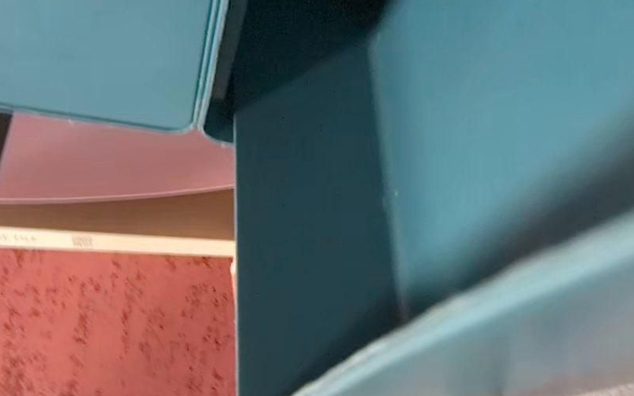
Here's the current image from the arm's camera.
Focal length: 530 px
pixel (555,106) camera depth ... 108 millimeters.
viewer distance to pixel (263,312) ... 179 millimeters.
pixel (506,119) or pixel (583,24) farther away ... Pixel (506,119).
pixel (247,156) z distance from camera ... 197 millimeters.
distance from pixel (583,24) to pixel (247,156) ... 125 millimeters.
